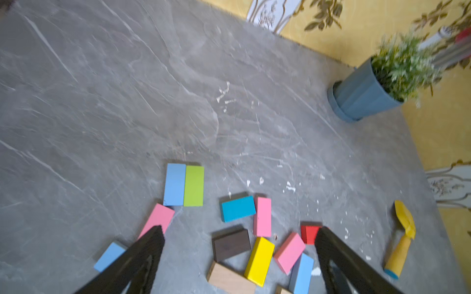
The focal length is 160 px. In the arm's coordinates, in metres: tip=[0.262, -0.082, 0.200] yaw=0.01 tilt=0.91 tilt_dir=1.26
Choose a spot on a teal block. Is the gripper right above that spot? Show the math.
Teal block: at (238, 208)
Spot straight below the gripper: (191, 220)
Offset right in the image ≈ 0.075 m
Offset up in the image ≈ 0.016 m
Image right, in the arm's axes = (cos(yaw), sin(yaw)) = (cos(0.01), sin(0.01)) = (1.000, 0.010)
Image up, in the arm's axes = (-sin(yaw), cos(yaw)) = (-0.010, 1.000)
Move = offset right × image right + offset up × image up = 0.075 × (1.000, 0.010) + 0.016 × (-0.010, 1.000) = (0.075, 0.017) m
Target = tip + move = (0.262, -0.082) + (0.075, 0.017) = (0.337, -0.065) m
Distance to move = √(0.075² + 0.017²) = 0.077 m
Lined up (within 0.02 m)? 0.077 ≥ 0.02, so no
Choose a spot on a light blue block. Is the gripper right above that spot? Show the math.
Light blue block: at (174, 194)
Spot straight below the gripper: (191, 220)
Offset right in the image ≈ -0.031 m
Offset up in the image ≈ 0.036 m
Image right, in the arm's axes = (cos(yaw), sin(yaw)) = (cos(0.01), sin(0.01)) = (1.000, 0.010)
Image up, in the arm's axes = (-sin(yaw), cos(yaw)) = (-0.010, 1.000)
Move = offset right × image right + offset up × image up = -0.031 × (1.000, 0.010) + 0.036 × (-0.010, 1.000) = (-0.031, 0.036) m
Target = tip + move = (0.262, -0.082) + (-0.031, 0.036) = (0.231, -0.046) m
Distance to move = √((-0.031)² + 0.036²) = 0.048 m
Lined up (within 0.02 m)? 0.048 ≥ 0.02, so no
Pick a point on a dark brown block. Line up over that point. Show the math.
Dark brown block: at (231, 244)
Spot straight below the gripper: (191, 220)
Offset right in the image ≈ 0.064 m
Offset up in the image ≈ -0.034 m
Image right, in the arm's axes = (cos(yaw), sin(yaw)) = (cos(0.01), sin(0.01)) = (1.000, 0.010)
Image up, in the arm's axes = (-sin(yaw), cos(yaw)) = (-0.010, 1.000)
Move = offset right × image right + offset up × image up = 0.064 × (1.000, 0.010) + (-0.034) × (-0.010, 1.000) = (0.064, -0.033) m
Target = tip + move = (0.262, -0.082) + (0.064, -0.033) = (0.326, -0.115) m
Distance to move = √(0.064² + (-0.033)²) = 0.072 m
Lined up to begin with (within 0.02 m)? 0.072 ≥ 0.02, so no
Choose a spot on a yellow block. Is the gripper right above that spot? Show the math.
Yellow block: at (264, 247)
Spot straight below the gripper: (191, 220)
Offset right in the image ≈ 0.122 m
Offset up in the image ≈ -0.041 m
Image right, in the arm's axes = (cos(yaw), sin(yaw)) = (cos(0.01), sin(0.01)) = (1.000, 0.010)
Image up, in the arm's axes = (-sin(yaw), cos(yaw)) = (-0.010, 1.000)
Move = offset right × image right + offset up × image up = 0.122 × (1.000, 0.010) + (-0.041) × (-0.010, 1.000) = (0.122, -0.040) m
Target = tip + move = (0.262, -0.082) + (0.122, -0.040) = (0.384, -0.122) m
Distance to move = √(0.122² + (-0.040)²) = 0.128 m
Lined up (within 0.02 m)? 0.128 ≥ 0.02, so no
